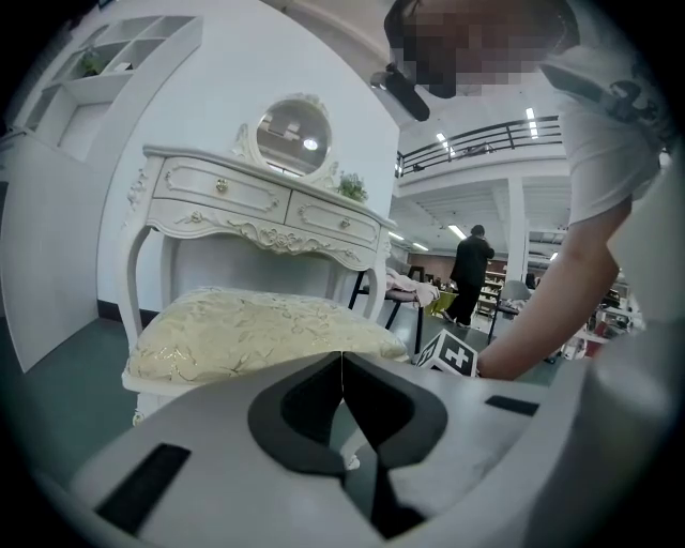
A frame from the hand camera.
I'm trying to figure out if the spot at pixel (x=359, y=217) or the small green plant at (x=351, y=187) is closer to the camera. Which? spot at pixel (x=359, y=217)
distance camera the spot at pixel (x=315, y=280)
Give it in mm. 1076
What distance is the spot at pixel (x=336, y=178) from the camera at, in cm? 96.2
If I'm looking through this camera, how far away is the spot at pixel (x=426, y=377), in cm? 6.9
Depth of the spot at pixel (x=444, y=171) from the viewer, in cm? 258.9
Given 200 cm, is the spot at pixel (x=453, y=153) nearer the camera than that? no
